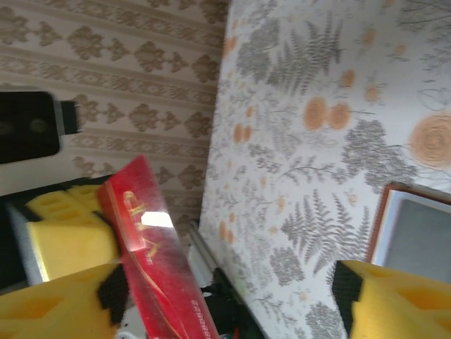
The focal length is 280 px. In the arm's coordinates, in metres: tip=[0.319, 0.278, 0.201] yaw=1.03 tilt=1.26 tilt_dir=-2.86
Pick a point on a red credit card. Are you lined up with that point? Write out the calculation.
Red credit card: at (166, 294)
Where the gripper would land if lowered vertically: right of the picture
Error right in the picture: about -0.022 m
Error up in the picture: about -0.008 m
Picture right, in the arm's axes = (cos(yaw), sin(yaw)) = (cos(1.03), sin(1.03)) = (0.515, 0.857)
Picture up, in the arm's axes = (-sin(yaw), cos(yaw)) = (-0.857, 0.515)
Move = error right * picture right + error up * picture up = -0.022 * (0.515, 0.857) + (-0.008) * (-0.857, 0.515) = (-0.004, -0.023) m
Target = tip + move = (0.319, 0.278) + (-0.004, -0.023) = (0.315, 0.255) m
Length of the move = sqrt((-0.004)^2 + (-0.023)^2) = 0.023 m
Lined up (within 0.02 m)? 0.023 >= 0.02, so no
